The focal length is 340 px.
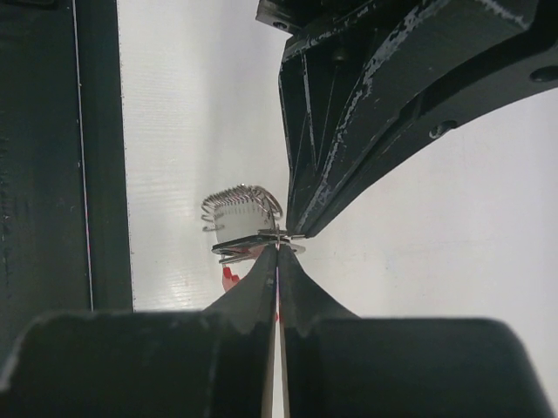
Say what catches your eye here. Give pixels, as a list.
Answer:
- keyring (240, 208)

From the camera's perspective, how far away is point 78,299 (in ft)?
1.02

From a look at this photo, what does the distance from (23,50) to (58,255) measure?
0.597 feet

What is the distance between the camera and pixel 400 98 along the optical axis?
0.337ft

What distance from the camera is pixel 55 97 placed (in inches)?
11.94

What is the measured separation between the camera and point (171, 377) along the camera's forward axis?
3.0cm

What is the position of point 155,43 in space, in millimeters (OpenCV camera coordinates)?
(-124, -169, 336)

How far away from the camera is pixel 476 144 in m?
0.49

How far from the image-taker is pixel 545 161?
0.55m

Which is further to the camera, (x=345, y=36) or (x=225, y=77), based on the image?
(x=225, y=77)

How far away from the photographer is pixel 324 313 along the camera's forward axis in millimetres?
77

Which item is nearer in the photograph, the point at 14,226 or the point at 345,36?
the point at 345,36

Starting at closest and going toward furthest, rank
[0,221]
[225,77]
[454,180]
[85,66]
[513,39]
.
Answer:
[513,39]
[0,221]
[85,66]
[225,77]
[454,180]

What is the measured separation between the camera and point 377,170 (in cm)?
13.3

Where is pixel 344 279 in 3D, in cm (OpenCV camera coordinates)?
(7.9, 8.1, 41.2)

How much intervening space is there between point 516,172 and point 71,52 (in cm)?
60.3

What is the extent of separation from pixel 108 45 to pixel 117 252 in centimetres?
19.7

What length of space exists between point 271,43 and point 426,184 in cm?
26.9
